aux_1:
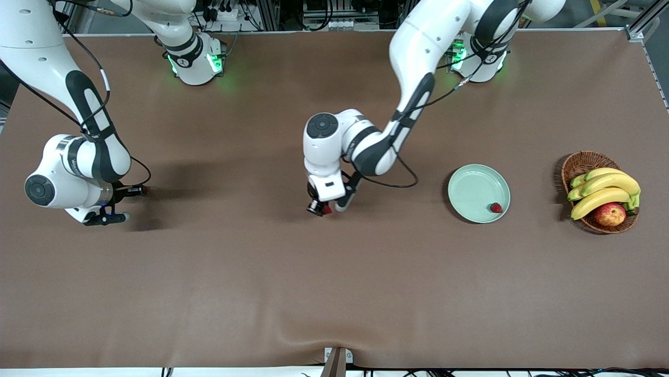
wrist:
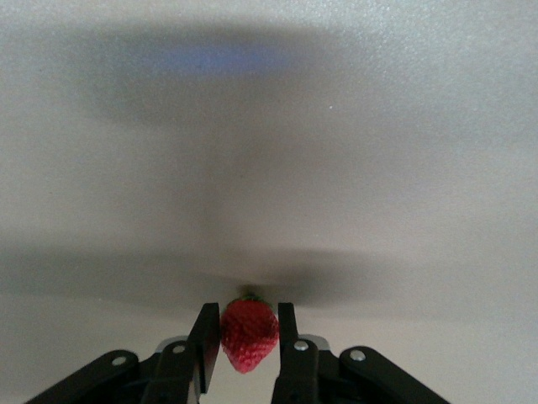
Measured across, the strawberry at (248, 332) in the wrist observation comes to 3.0 cm.
